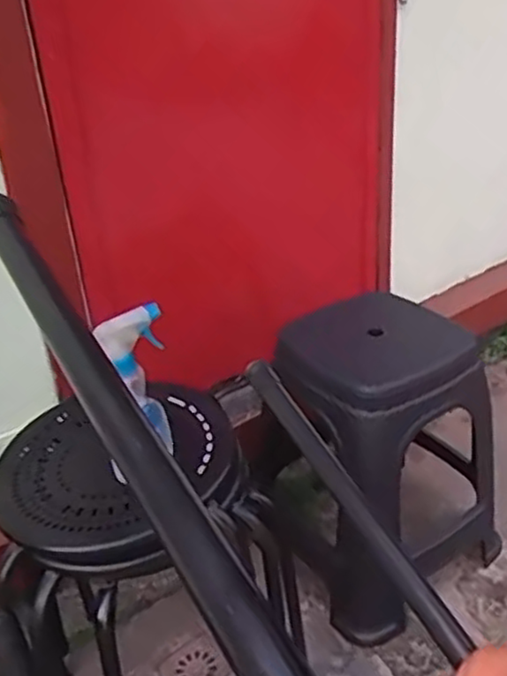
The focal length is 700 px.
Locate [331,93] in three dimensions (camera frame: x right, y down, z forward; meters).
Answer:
(0.179, -0.559, 1.560)

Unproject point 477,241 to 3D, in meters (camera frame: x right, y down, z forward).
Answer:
(0.623, -0.269, 1.894)

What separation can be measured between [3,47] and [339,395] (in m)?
0.735

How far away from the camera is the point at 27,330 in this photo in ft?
4.203

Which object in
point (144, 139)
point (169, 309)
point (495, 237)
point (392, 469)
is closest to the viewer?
point (392, 469)

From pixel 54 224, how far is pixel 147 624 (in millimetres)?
704

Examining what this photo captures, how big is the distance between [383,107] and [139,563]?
1163 mm

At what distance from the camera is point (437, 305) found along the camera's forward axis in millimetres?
1832

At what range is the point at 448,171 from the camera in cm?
176.5

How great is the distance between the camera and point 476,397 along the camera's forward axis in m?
1.162

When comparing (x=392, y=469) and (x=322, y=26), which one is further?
(x=322, y=26)

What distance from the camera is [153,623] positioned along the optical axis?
4.080ft

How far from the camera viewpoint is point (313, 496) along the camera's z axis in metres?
1.500

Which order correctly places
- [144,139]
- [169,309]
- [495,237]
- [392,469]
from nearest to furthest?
[392,469]
[144,139]
[169,309]
[495,237]

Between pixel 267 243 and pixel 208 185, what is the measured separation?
0.691 ft

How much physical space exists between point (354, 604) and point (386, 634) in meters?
0.071

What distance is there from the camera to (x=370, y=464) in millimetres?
1038

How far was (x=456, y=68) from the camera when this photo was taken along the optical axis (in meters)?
1.697

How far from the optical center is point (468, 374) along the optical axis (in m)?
1.126

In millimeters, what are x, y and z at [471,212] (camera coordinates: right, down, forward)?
(594, -343, 1853)

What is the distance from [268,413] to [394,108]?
73.3 cm

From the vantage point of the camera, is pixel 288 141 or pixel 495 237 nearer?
pixel 288 141
